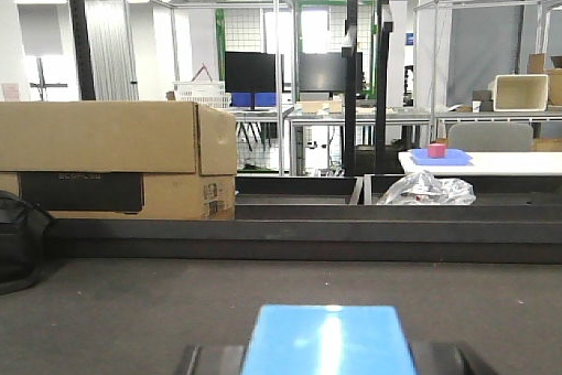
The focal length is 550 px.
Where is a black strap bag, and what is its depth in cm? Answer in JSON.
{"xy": [9, 226], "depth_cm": 90.8}
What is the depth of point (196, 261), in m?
1.002
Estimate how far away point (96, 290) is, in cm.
88.4
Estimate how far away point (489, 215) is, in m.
1.167
